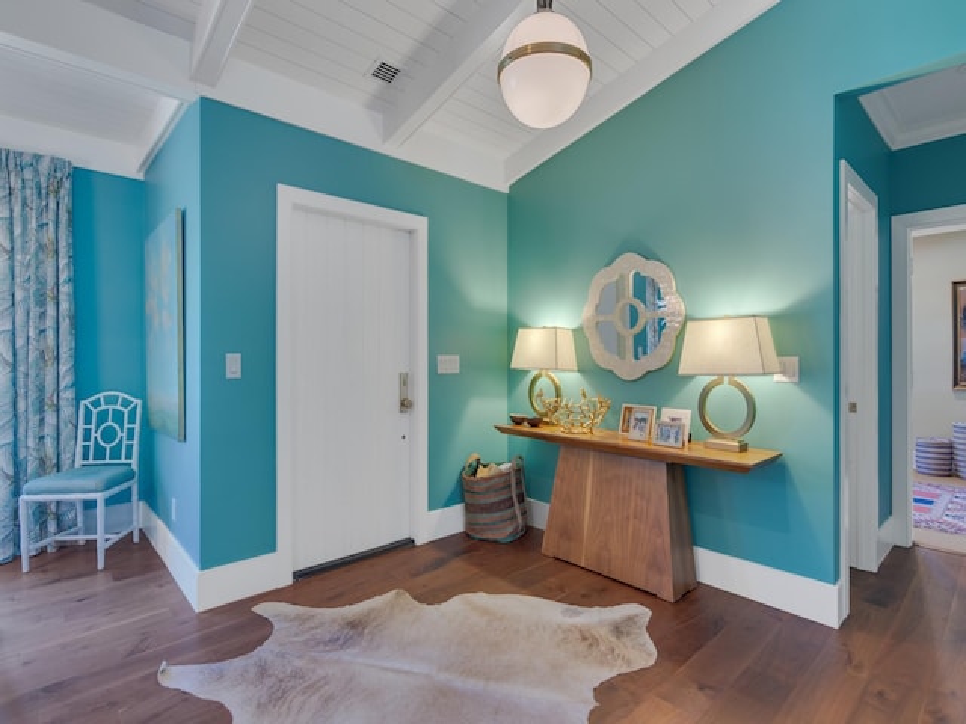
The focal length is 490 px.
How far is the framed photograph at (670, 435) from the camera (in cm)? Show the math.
Opposite edges: (652, 435), (687, 435)
Physical size: about 18.4 cm
Size in pixels = 687 - 652 = 35 px
Distance from the camera = focal length * physical size / size in pixels = 490 * 18.4 / 35 = 257.6 cm
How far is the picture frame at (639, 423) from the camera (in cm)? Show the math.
Opposite edges: (641, 405), (641, 441)
Physical size: about 20.5 cm
Size in pixels = 441 - 405 = 36 px
Distance from the camera = focal length * physical size / size in pixels = 490 * 20.5 / 36 = 279.0 cm
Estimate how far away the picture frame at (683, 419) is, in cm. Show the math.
Opposite edges: (684, 408), (684, 442)
Physical size: about 18.2 cm
Size in pixels = 442 - 408 = 34 px
Distance from the camera = focal length * physical size / size in pixels = 490 * 18.2 / 34 = 262.3 cm
